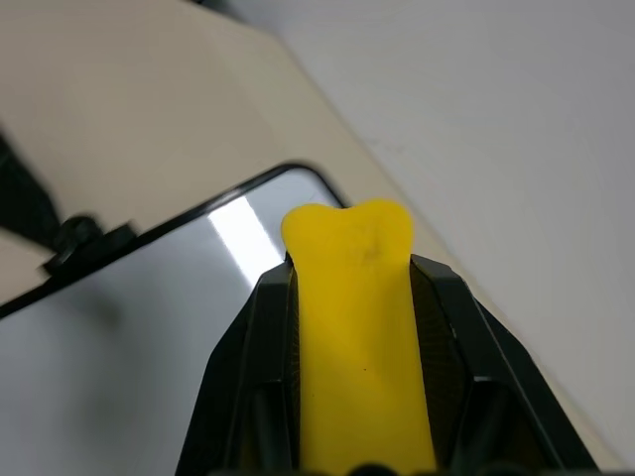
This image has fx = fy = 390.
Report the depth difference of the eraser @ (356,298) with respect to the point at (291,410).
The eraser @ (356,298) is farther by 29mm.
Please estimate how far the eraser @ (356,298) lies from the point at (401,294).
Approximately 11mm.
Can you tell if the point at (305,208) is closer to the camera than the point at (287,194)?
Yes
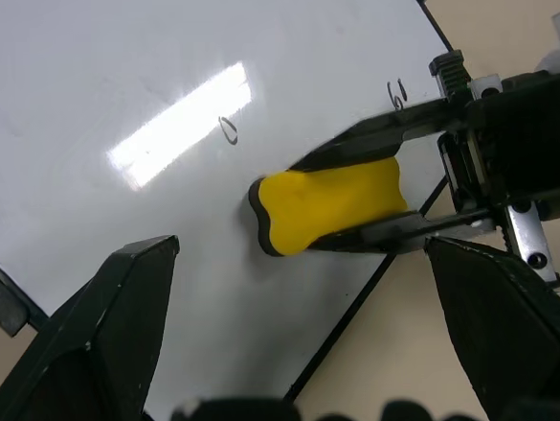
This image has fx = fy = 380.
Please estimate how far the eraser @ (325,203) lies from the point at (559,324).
Approximately 97mm.
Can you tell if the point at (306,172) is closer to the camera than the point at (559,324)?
No
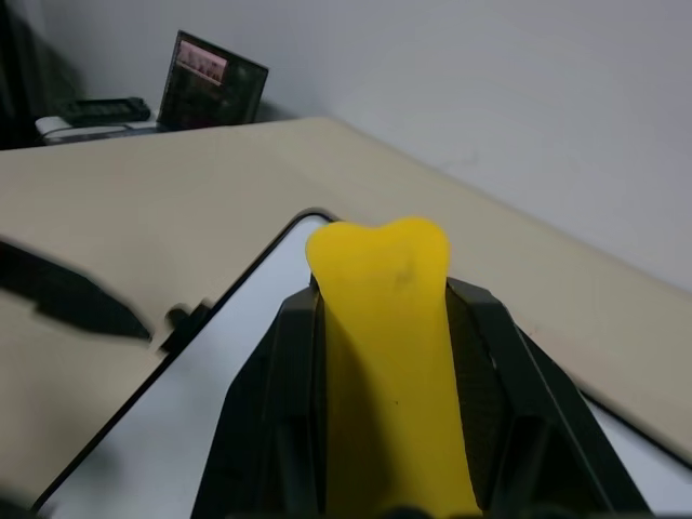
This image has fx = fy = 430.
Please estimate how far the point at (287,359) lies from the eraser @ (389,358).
Approximately 26mm.
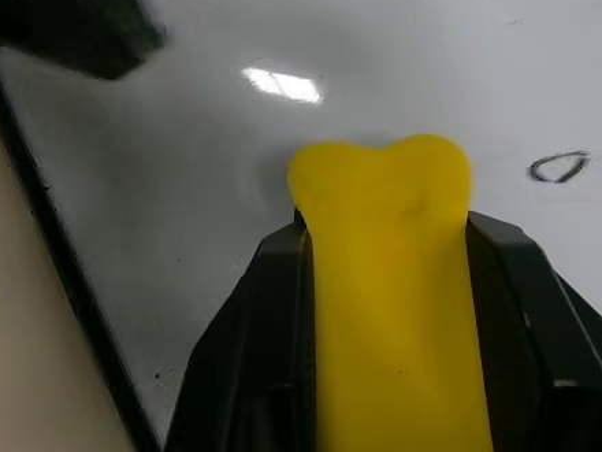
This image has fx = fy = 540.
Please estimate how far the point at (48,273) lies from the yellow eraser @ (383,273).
Approximately 64mm.
